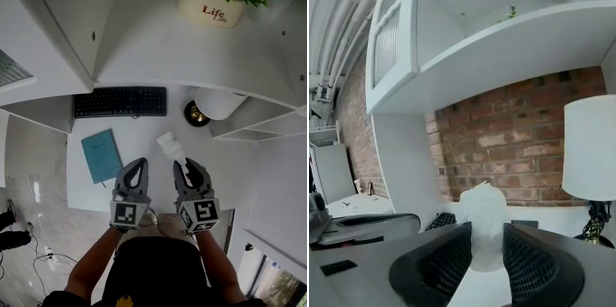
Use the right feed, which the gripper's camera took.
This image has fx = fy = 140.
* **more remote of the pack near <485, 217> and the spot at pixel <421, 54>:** the spot at pixel <421, 54>
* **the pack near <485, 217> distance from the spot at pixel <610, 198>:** 20.9 centimetres
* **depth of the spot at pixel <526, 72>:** 31.2 centimetres
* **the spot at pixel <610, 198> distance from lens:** 12.9 centimetres
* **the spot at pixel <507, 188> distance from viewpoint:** 52.4 centimetres
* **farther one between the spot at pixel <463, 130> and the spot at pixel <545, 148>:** the spot at pixel <463, 130>
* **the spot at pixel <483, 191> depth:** 12.7 centimetres
